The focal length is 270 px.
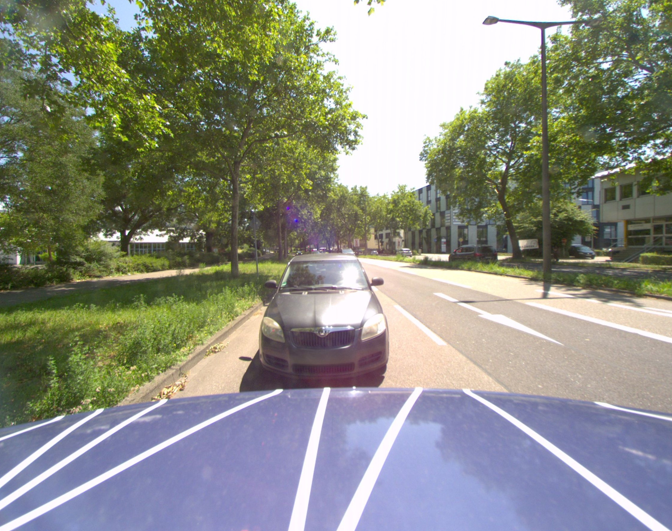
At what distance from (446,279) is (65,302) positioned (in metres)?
14.9

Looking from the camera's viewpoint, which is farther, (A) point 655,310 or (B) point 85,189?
(B) point 85,189

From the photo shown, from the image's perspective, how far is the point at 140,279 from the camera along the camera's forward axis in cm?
1494

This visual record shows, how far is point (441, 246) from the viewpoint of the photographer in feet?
194

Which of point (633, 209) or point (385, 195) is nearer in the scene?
point (633, 209)

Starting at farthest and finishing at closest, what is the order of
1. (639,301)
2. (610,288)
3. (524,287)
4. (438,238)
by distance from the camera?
(438,238) → (524,287) → (610,288) → (639,301)

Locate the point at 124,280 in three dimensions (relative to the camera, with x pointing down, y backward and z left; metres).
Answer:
(0.79, -14.45, 11.49)

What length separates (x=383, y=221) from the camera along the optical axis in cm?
6523

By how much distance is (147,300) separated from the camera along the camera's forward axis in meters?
7.78

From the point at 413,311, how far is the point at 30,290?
1478 centimetres

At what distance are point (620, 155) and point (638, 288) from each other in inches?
469

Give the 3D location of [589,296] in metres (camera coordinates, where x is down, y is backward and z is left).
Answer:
(0.95, -8.87, -7.94)

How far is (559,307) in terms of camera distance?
7.50 m

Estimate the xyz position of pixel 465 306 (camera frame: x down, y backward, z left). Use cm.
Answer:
(112, -776, -358)

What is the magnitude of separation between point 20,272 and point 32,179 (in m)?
3.91

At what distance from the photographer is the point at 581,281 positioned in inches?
393

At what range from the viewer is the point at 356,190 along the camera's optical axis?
5598cm

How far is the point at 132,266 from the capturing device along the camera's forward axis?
17245 millimetres

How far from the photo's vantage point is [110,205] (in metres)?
25.8

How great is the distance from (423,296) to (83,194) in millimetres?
18224

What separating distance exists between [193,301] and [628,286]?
13196mm

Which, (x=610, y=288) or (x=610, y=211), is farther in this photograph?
(x=610, y=211)

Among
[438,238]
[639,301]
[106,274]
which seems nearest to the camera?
[639,301]
